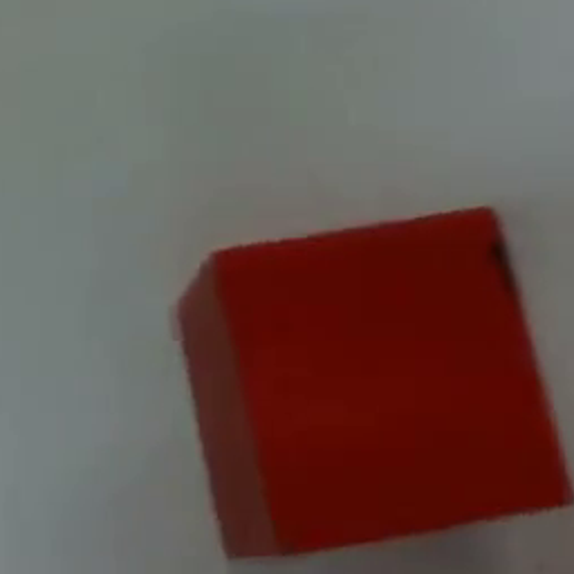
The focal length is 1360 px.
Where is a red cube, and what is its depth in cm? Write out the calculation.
Pixel: (371, 400)
Edge pixels: (344, 232), (398, 535)
Size in the image = √((398 - 344)² + (535 - 232)²) = 308 px
Physical size ≈ 4.7 cm
Depth = focal length · physical size / size in the image = 1360 · 4.7 / 308 = 20.8 cm
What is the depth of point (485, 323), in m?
0.213
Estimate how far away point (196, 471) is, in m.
0.257
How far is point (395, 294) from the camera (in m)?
0.212
